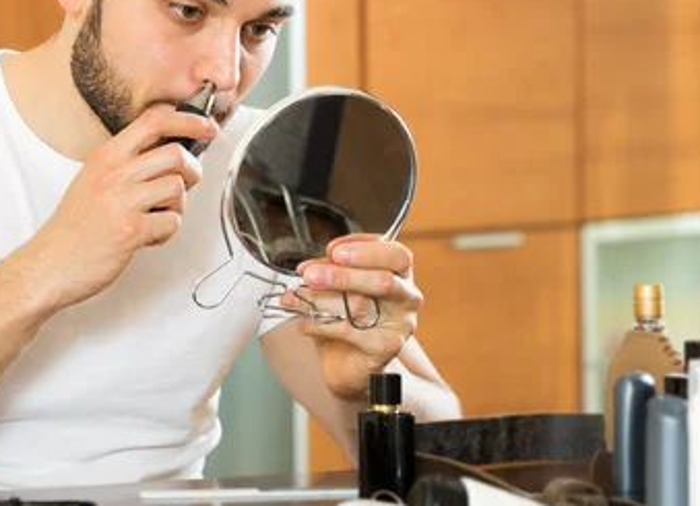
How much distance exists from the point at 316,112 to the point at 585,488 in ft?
1.34

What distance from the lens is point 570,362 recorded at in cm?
378

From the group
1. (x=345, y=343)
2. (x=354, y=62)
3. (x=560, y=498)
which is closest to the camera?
(x=560, y=498)

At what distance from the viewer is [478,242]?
3.60 m

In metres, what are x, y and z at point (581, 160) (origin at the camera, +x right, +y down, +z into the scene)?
(0.48, -0.19, 3.81)

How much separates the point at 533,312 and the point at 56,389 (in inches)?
79.7

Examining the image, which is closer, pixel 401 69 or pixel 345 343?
pixel 345 343

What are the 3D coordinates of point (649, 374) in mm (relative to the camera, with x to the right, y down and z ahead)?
(241, 98, 1482)

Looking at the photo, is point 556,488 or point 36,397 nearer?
point 556,488

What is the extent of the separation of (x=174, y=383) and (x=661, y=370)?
0.57 m

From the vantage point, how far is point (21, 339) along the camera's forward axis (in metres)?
1.63

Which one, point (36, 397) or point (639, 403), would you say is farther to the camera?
point (36, 397)

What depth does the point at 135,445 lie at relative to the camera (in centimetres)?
185

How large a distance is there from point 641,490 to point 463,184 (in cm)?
220

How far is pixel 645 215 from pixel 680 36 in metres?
0.40

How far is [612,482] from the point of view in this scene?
143 cm

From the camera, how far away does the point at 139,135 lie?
160cm

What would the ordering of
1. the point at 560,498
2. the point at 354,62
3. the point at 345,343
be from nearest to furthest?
the point at 560,498
the point at 345,343
the point at 354,62

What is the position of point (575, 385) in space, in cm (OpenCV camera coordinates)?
(46, 27, 377)

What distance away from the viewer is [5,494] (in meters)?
1.53

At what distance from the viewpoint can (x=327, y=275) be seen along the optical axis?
1.59 m

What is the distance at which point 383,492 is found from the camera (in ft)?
4.71

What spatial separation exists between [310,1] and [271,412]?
2.44 feet
